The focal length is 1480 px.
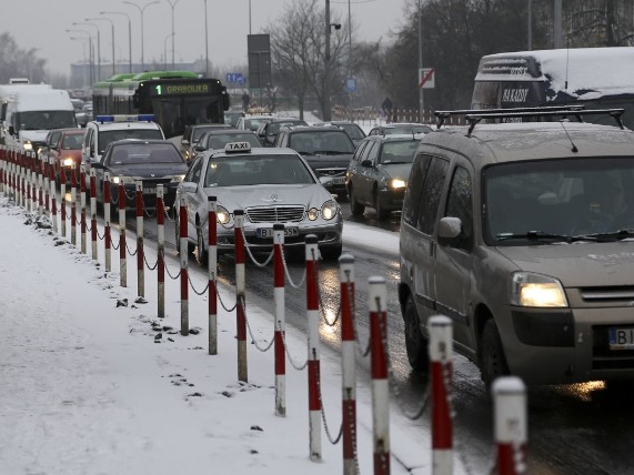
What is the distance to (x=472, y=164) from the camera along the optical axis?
32.8 ft

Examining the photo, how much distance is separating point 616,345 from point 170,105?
38408 millimetres

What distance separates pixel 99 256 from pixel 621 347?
41.4ft

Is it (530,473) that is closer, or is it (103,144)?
(530,473)

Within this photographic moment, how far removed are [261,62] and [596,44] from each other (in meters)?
15.7

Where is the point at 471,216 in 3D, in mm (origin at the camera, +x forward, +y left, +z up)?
(9693, -1012, 135)

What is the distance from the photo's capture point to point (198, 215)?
19.5m

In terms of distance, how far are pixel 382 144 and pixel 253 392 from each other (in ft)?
63.6

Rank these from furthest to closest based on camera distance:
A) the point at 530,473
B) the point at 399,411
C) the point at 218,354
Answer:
the point at 218,354, the point at 399,411, the point at 530,473

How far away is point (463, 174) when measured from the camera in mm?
10132

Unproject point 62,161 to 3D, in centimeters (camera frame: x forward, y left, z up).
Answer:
(3517, 608, 182)

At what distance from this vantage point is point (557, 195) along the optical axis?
9753 millimetres

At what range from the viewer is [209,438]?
8.31 metres

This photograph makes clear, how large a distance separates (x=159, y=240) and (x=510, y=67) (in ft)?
34.0

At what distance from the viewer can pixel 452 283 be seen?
9.77 meters

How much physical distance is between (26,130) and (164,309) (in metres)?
36.6

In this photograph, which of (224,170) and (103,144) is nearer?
(224,170)

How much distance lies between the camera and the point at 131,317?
13.7 metres

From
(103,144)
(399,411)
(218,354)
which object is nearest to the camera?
(399,411)

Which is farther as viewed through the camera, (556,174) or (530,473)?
(556,174)

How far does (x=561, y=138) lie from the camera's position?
10.1 meters

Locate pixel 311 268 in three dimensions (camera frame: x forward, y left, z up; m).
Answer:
(7.73, 0.03, -0.16)

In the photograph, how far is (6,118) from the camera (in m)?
53.4
